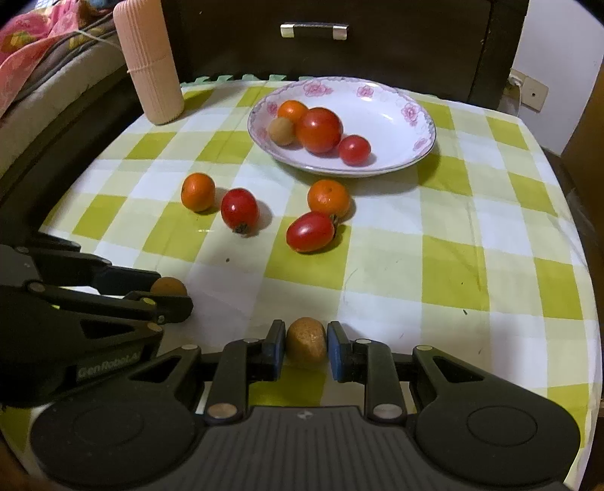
Of the spot at x=160, y=121 and the spot at x=160, y=247, the one with the larger depth is the spot at x=160, y=121.
Along the camera's viewing axis, the spot at x=535, y=266 is 18.5 cm out.
The spot at x=430, y=40 has a depth from the camera of 25.5 cm.
